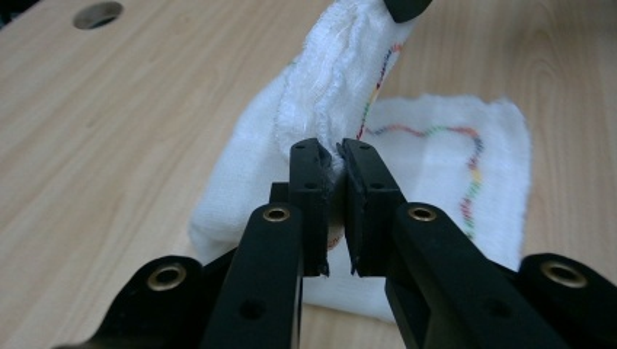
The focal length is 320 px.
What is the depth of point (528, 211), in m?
0.170
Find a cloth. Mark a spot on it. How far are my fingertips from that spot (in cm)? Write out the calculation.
Where the fingertips would meet: at (336, 180), depth ~ 11.2 cm
Cloth: at (450, 141), depth ~ 19.8 cm
Forward = object depth - fingertip depth = 19.8 - 11.2 = 8.6 cm
Right of the fingertips ~ 7.9 cm
Down from the fingertips ~ -2.3 cm
Total distance = sqrt(forward**2 + right**2 + down**2) = sqrt(8.6**2 + 7.9**2 + (-2.3)**2) = 11.9 cm
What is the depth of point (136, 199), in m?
0.194
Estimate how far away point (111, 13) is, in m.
0.320
